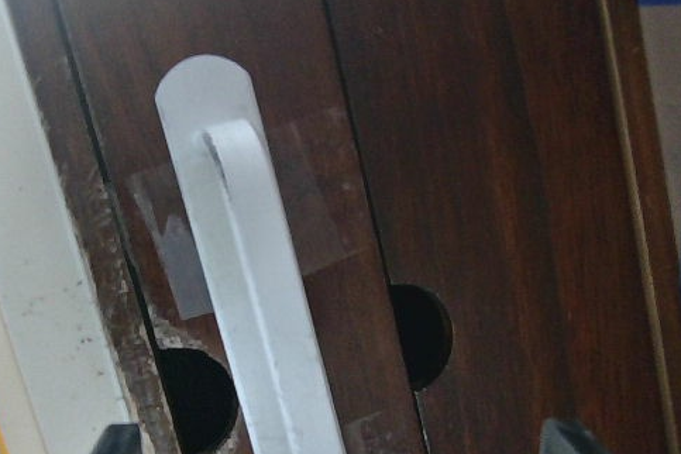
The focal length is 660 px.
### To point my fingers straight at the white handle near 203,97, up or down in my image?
Up.

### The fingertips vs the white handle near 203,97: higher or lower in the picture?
Lower.

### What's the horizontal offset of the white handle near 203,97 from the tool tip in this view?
1.5 in left.

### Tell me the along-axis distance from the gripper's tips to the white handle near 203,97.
2.1 in.

